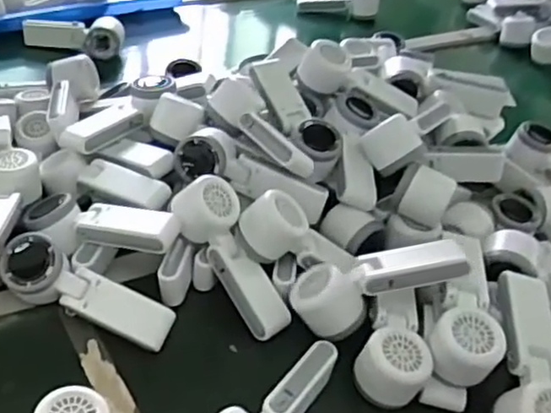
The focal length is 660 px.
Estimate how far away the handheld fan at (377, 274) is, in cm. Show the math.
Endpoints: (300, 318), (453, 240)
Real span ~ 16.2 cm
Apparent span = sqrt((453 - 300)**2 + (318 - 240)**2) = 172 px
Distance = focal length * real span / apparent span = 660 * 16.2 / 172 = 62.2 cm
